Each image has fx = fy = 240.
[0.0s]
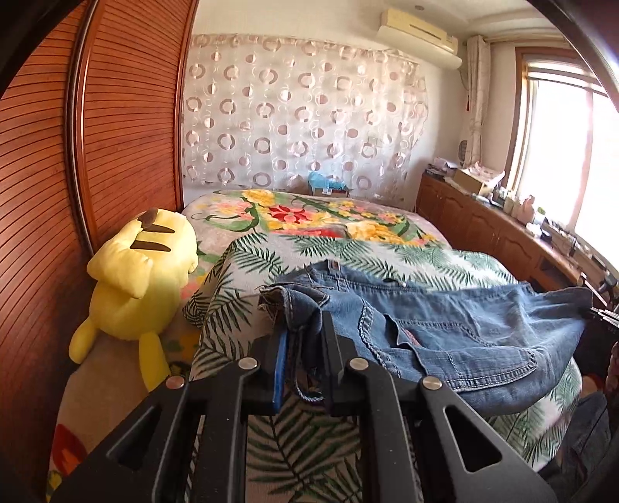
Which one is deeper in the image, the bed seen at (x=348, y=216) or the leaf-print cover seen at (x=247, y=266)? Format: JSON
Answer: {"answer": "bed"}
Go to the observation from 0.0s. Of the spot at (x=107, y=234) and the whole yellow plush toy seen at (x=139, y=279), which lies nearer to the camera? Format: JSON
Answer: {"answer": "whole yellow plush toy seen at (x=139, y=279)"}
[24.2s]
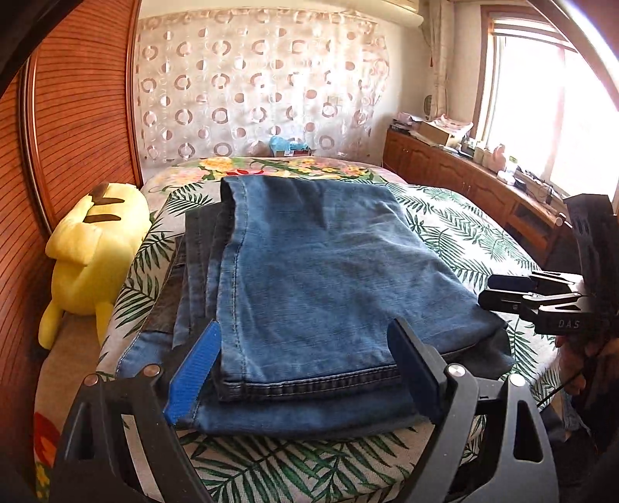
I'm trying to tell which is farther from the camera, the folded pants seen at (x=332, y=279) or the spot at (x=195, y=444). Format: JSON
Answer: {"answer": "folded pants seen at (x=332, y=279)"}
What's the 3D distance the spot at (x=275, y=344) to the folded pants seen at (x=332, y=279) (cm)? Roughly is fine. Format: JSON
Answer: {"answer_cm": 8}
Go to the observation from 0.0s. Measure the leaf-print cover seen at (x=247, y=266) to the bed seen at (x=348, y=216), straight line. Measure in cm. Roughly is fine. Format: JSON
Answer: {"answer_cm": 102}
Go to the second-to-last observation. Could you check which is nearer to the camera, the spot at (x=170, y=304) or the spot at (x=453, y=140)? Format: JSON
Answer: {"answer": "spot at (x=170, y=304)"}
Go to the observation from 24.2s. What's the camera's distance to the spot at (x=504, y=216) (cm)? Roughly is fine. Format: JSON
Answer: {"answer_cm": 107}
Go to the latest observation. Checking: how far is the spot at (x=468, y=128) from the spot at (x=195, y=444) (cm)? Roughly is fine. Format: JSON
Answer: {"answer_cm": 231}
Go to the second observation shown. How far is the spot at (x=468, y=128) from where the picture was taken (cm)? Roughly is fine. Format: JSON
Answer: {"answer_cm": 142}
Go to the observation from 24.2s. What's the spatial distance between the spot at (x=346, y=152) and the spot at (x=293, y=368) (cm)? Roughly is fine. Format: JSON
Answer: {"answer_cm": 226}
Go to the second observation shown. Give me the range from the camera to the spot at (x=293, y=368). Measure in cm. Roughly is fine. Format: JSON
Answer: {"answer_cm": 14}
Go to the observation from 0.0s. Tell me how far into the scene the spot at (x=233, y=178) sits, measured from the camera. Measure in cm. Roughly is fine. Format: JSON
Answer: {"answer_cm": 200}
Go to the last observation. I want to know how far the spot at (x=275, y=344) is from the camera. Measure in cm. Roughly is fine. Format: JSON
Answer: {"answer_cm": 15}
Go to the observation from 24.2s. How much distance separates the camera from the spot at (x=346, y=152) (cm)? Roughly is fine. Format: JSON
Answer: {"answer_cm": 208}
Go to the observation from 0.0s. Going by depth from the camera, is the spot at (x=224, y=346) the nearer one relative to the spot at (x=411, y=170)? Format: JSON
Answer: {"answer": true}
